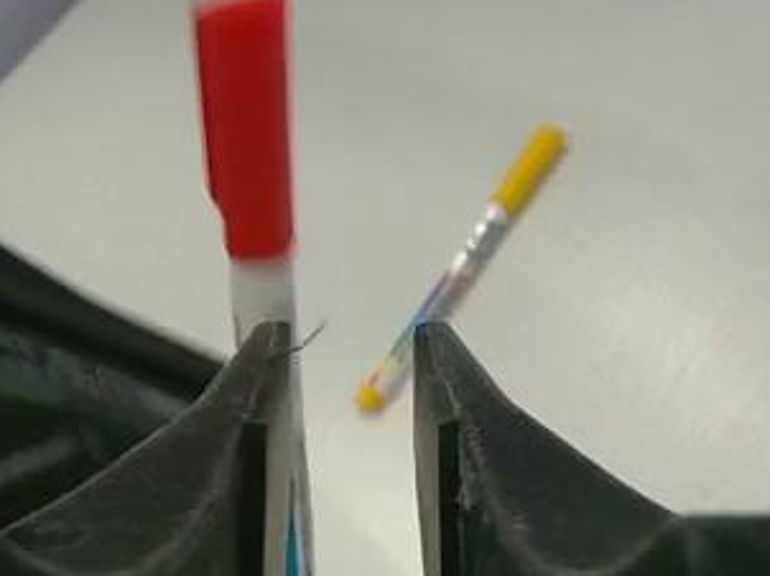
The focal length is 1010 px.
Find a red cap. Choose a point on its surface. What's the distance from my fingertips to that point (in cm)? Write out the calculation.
Where the fingertips would meet: pixel (353, 344), depth ≈ 15.0 cm
Red cap: pixel (238, 26), depth ≈ 13.3 cm
Ahead = object depth - fingertip depth = 13.3 - 15.0 = -1.7 cm
Right of the fingertips ≈ -1.5 cm
Down from the fingertips ≈ -4.4 cm
Straight-line distance = sqrt(ahead^2 + right^2 + down^2) = sqrt((-1.7)^2 + (-1.5)^2 + (-4.4)^2) = 4.9 cm
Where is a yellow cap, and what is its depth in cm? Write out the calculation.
Pixel: (539, 154)
Edge pixels: (503, 207), (558, 129)
Span in pixels = sqrt((558 - 503)^2 + (207 - 129)^2) = 95 px
Actual span ≈ 4.1 cm
Depth = focal length * actual span / span in pixels = 1010 * 4.1 / 95 = 43.6 cm
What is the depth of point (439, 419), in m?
0.11
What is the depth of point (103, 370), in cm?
15.8
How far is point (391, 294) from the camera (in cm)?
42.4
